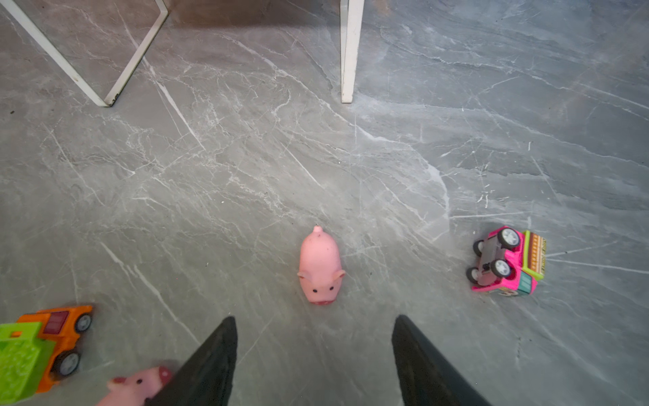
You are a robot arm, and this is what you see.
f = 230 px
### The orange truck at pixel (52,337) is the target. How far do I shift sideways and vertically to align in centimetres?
left by 16.6; down by 5.1

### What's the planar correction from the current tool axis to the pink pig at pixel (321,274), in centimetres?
right by 0.5; down by 2.3

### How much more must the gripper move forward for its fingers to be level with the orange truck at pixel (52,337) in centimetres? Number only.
3.3

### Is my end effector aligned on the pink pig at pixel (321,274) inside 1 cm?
no

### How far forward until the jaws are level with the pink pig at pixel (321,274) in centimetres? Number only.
5.4

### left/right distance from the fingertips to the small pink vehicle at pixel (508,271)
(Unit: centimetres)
right by 12.6

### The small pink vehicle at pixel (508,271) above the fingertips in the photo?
yes

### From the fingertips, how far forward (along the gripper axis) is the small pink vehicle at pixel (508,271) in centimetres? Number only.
4.9

